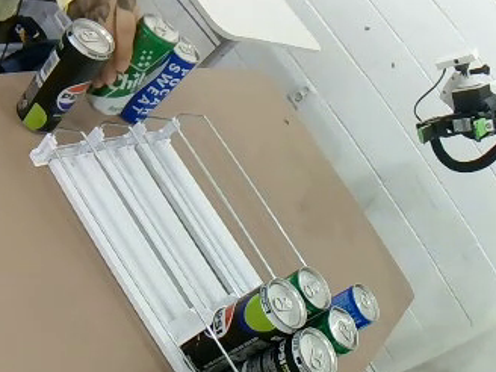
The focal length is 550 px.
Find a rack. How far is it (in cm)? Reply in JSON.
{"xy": [165, 244], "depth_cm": 64.7}
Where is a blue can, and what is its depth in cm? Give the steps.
Location: (357, 298)
Opposite edges: (344, 291), (375, 320)
Size in the image = √((375 - 344)² + (320 - 291)²) = 42 px
True size ≈ 5.0 cm
Depth = focal length · true size / size in the image = 550 · 5.0 / 42 = 65.5 cm
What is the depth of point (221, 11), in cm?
121.7
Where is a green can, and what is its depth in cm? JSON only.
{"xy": [156, 37], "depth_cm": 59.9}
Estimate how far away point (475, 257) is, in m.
1.970
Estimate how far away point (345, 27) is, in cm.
200.8
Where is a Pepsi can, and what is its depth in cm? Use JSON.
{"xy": [79, 56], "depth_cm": 51.4}
